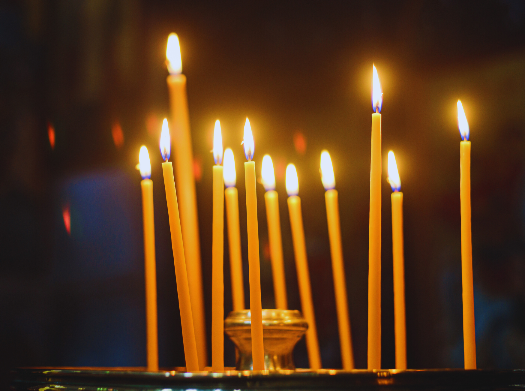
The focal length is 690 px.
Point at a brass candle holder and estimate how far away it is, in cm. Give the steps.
Location: (272, 336)
Endpoints: (230, 338), (302, 336)
Span in the image = √((302 - 230)² + (338 - 336)²) = 72 px
Physical span ≈ 4.2 cm
Depth = focal length × physical span / span in the image = 690 × 4.2 / 72 = 40.2 cm
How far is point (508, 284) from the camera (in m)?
0.550
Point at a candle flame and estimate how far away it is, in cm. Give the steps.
Location: (376, 93)
Endpoints: (374, 65), (377, 112)
Span in the image = √((377 - 374)² + (112 - 65)²) = 47 px
Physical span ≈ 2.8 cm
Depth = focal length × physical span / span in the image = 690 × 2.8 / 47 = 41.1 cm
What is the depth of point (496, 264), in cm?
55.7
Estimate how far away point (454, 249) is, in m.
0.574
